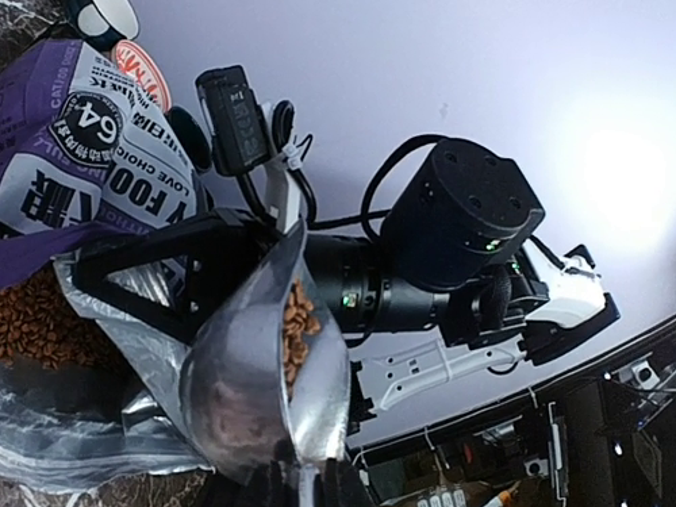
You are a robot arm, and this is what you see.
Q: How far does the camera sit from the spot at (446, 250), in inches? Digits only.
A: 8.5
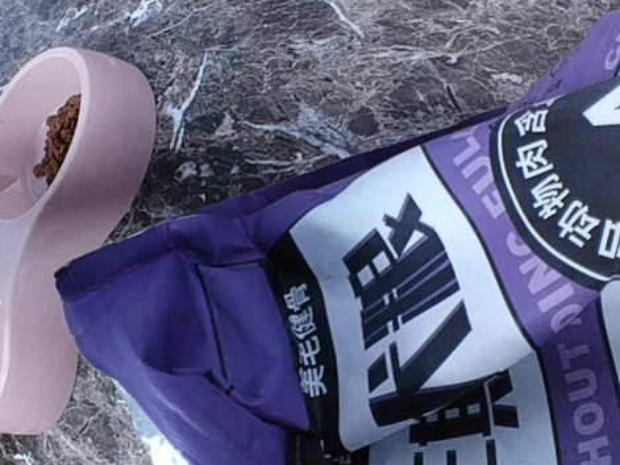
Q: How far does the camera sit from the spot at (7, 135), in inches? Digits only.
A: 11.7
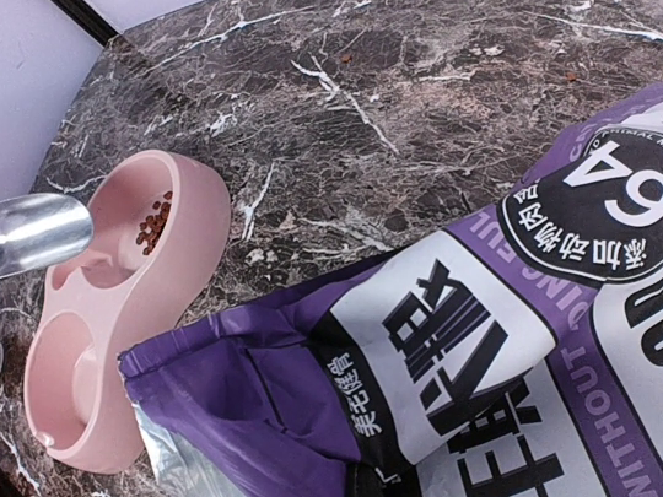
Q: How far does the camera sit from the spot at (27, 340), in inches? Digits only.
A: 16.6
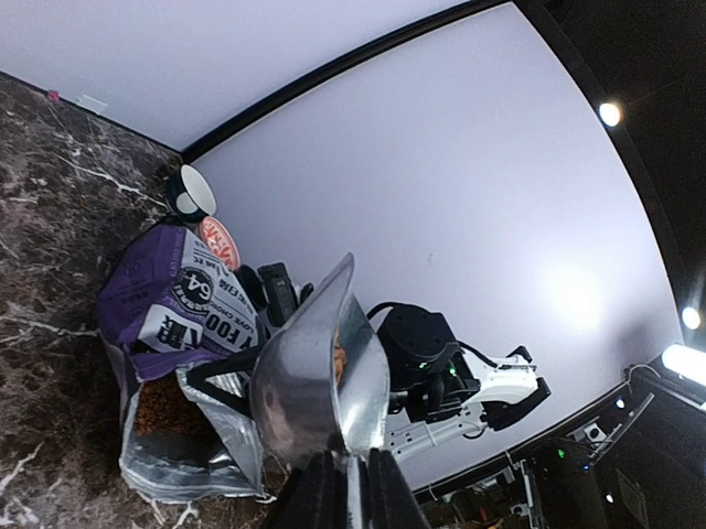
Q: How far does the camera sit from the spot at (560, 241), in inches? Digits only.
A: 29.9
